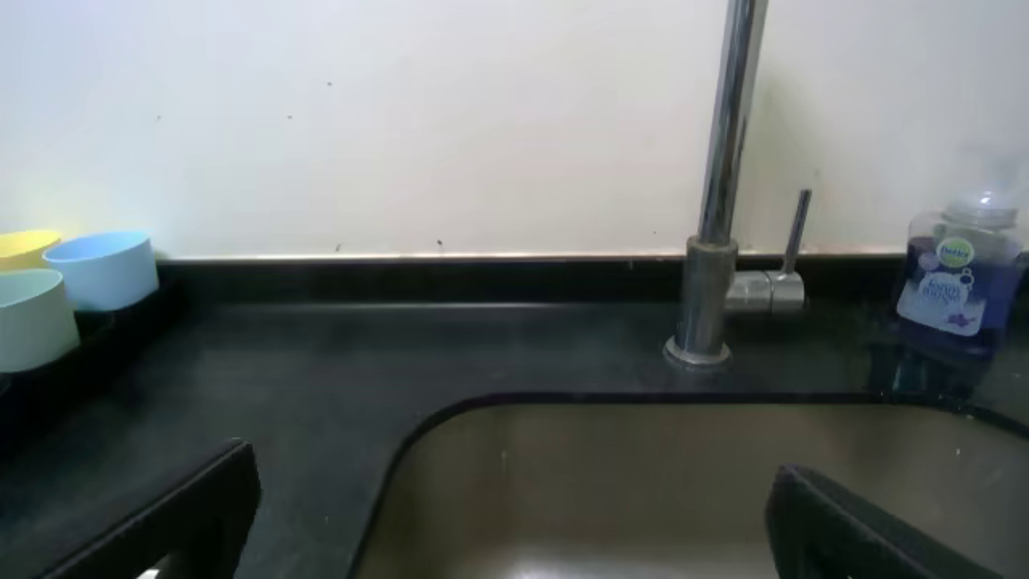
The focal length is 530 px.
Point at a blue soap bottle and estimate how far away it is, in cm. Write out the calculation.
Position in the image: (962, 266)
Opposite edges: (946, 356), (977, 190)
Size in the image = sqrt((977 - 946)**2 + (356 - 190)**2) = 169 px
Actual size ~ 13.3 cm
Depth = focal length * actual size / size in the image = 530 * 13.3 / 169 = 41.7 cm
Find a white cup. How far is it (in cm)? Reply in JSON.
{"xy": [37, 320], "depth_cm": 36.5}
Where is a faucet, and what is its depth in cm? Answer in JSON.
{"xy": [719, 290], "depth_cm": 37.8}
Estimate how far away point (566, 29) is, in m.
0.409
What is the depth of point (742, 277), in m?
0.400
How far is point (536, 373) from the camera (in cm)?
40.0
